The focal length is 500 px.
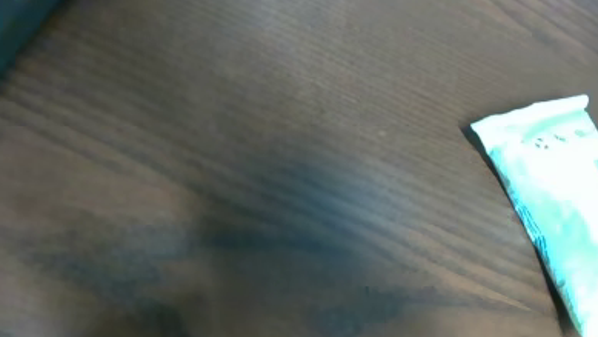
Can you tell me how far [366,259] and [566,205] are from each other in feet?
0.330

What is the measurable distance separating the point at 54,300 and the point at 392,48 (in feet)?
0.638

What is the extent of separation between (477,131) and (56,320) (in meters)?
0.203

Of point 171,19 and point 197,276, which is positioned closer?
point 197,276

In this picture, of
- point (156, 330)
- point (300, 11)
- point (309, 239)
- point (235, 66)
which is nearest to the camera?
point (156, 330)

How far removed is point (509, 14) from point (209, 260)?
0.788ft

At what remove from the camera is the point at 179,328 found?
185mm

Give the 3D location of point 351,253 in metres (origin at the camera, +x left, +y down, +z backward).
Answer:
(-0.023, 0.037, -0.215)

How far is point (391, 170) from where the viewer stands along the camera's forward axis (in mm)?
237

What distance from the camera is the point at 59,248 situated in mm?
185

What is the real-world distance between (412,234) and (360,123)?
59mm

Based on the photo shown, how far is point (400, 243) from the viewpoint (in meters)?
0.223

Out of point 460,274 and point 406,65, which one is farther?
point 406,65

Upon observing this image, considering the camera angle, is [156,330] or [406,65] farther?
[406,65]

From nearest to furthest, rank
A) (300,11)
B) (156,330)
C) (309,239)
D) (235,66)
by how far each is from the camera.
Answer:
(156,330) < (309,239) < (235,66) < (300,11)

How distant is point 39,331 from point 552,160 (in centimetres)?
22.7

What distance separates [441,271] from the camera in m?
0.223

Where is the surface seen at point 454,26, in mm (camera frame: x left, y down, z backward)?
(-91, -83, -289)

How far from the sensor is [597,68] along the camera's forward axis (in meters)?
0.313

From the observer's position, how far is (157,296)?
188 millimetres

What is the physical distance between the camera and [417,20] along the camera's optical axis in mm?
282

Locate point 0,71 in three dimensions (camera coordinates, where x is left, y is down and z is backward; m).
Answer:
(0.107, -0.034, -0.198)

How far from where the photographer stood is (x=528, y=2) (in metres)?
0.318
